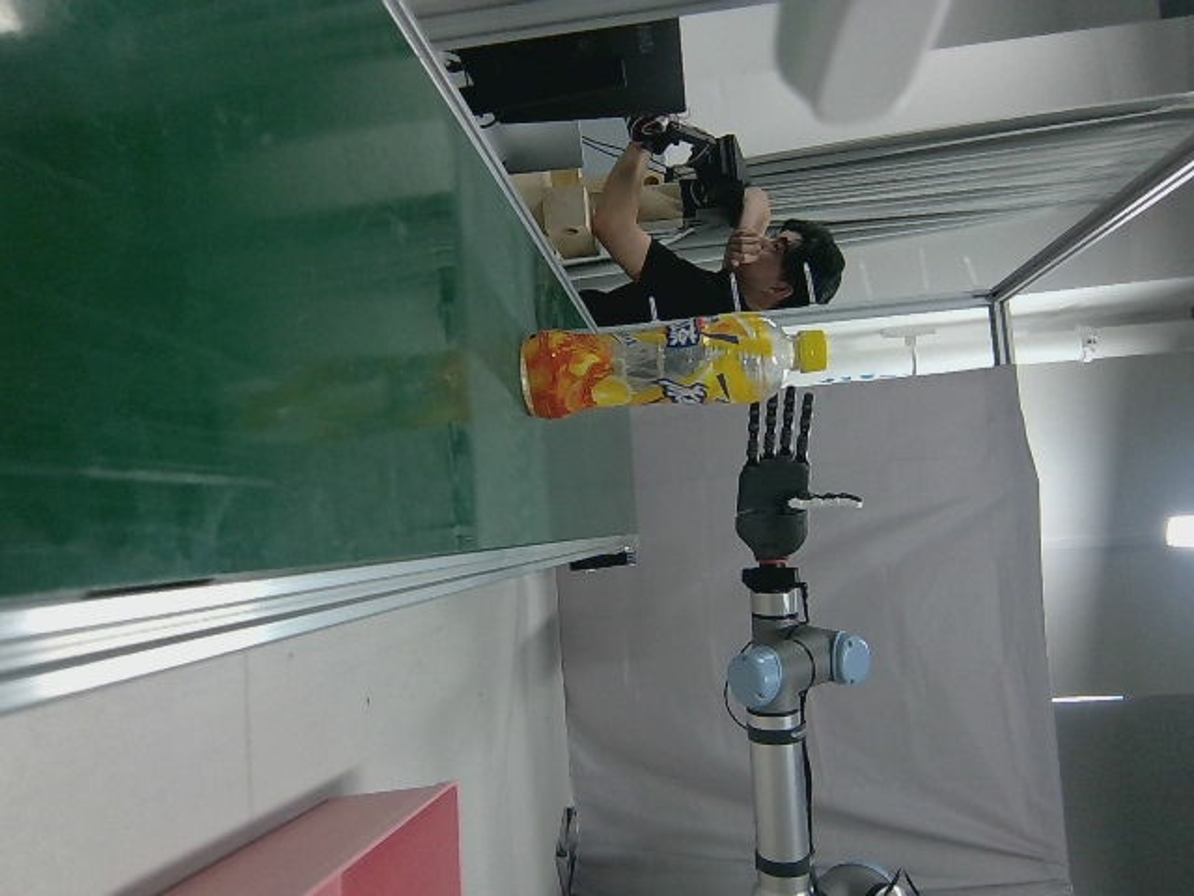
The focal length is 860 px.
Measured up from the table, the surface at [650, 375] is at 90 mm.
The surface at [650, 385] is 90 mm above the table.
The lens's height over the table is 127 mm.
